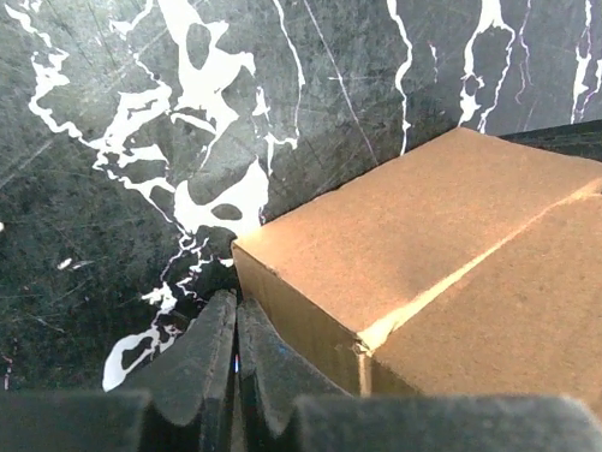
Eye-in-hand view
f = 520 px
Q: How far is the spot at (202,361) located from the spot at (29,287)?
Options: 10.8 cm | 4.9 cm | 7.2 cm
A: 4.9 cm
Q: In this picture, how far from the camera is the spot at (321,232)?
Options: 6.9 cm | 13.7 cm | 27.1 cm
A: 13.7 cm
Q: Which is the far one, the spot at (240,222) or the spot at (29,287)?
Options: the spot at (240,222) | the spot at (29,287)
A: the spot at (240,222)
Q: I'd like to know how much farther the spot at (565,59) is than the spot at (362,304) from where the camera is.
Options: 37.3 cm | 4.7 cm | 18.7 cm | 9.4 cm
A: 9.4 cm
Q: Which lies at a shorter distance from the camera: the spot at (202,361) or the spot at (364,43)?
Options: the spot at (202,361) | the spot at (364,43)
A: the spot at (202,361)
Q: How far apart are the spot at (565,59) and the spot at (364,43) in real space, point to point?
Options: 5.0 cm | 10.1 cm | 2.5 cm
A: 10.1 cm
